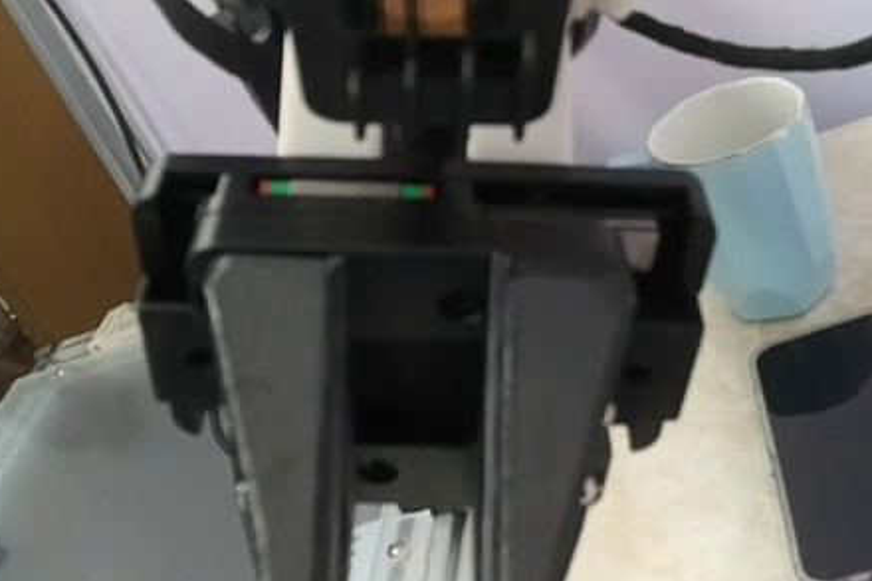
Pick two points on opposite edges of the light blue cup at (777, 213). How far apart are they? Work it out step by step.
Real span ≈ 12.4 cm
Edges: (685, 101), (834, 282)
Apparent span = √((834 - 685)² + (282 - 101)²) = 234 px
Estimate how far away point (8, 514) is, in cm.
71.7
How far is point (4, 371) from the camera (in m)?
0.933
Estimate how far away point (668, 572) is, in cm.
41.8
